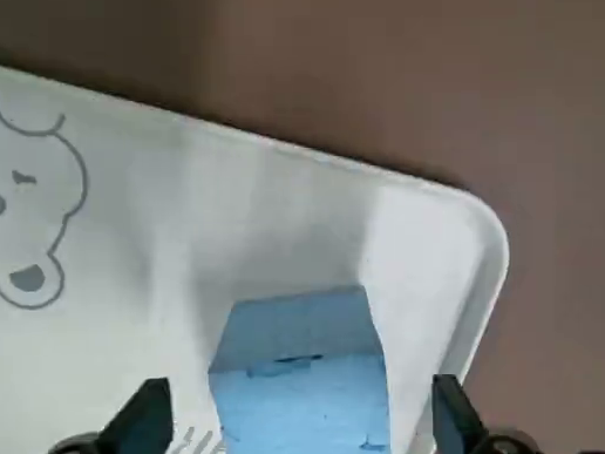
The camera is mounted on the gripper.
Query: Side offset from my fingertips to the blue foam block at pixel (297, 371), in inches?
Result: left 0.1
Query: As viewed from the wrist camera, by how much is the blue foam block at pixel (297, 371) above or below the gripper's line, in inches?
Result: up 0.2
